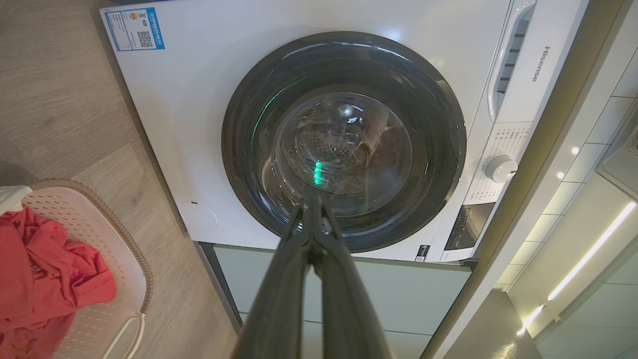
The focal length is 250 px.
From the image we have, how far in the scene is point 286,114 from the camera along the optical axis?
1.597 feet

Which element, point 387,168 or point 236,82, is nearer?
point 236,82

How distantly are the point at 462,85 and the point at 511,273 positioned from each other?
1.556m

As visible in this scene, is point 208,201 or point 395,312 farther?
point 395,312

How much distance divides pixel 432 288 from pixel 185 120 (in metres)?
0.823

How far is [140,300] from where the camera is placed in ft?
1.387

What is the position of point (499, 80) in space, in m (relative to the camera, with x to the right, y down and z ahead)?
(0.302, -0.154, 0.398)

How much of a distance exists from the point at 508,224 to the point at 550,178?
0.153 m

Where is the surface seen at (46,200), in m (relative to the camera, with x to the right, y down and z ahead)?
(-0.393, 0.040, 0.333)

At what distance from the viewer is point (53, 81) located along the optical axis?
39.1 centimetres

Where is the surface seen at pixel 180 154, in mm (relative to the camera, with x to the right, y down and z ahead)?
(-327, -43, 575)

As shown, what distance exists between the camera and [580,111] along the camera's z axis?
15.48 inches

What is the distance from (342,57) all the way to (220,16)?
0.718 ft

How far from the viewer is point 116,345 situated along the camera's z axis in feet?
1.242

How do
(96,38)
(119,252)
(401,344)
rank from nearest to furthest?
(119,252)
(96,38)
(401,344)

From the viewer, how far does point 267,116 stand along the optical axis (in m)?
0.480

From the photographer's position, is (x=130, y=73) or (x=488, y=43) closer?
(x=488, y=43)

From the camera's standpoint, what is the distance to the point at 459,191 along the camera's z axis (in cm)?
54.3

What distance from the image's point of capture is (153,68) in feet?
1.551

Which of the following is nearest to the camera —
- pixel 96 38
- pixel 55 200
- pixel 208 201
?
pixel 55 200

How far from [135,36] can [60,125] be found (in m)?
0.208

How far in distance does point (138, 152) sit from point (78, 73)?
0.658ft

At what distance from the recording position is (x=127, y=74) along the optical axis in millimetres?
490
